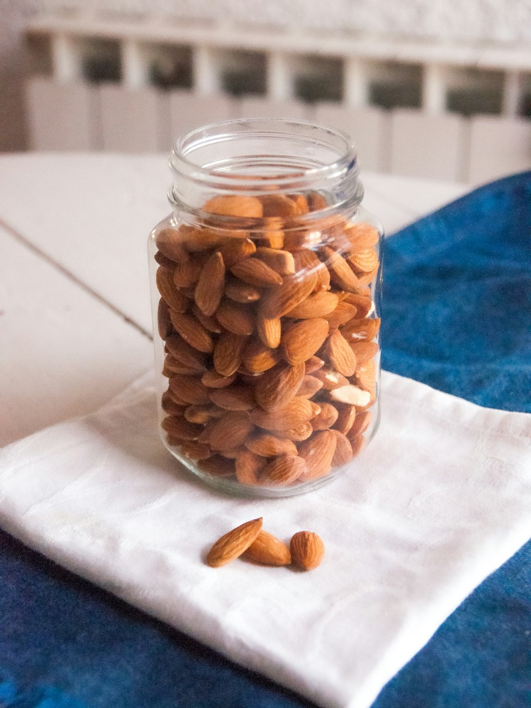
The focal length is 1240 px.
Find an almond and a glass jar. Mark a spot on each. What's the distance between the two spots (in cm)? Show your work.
Almond: pixel (210, 284), depth: about 40.2 cm
Glass jar: pixel (267, 308), depth: about 40.4 cm
Difference across the image: about 2.0 cm
Depth difference = 40.4 - 40.2 = 0.2 cm
Straight-line distance = sqrt(difference across the image^2 + depth difference^2) = sqrt(2.0^2 + 0.2^2) = 2.0 cm
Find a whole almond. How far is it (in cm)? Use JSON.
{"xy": [284, 416], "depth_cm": 41.7}
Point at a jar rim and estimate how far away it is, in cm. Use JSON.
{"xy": [270, 131], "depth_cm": 45.5}
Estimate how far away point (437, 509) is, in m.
0.421
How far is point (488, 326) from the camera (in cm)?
55.3
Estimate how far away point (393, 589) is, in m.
0.384
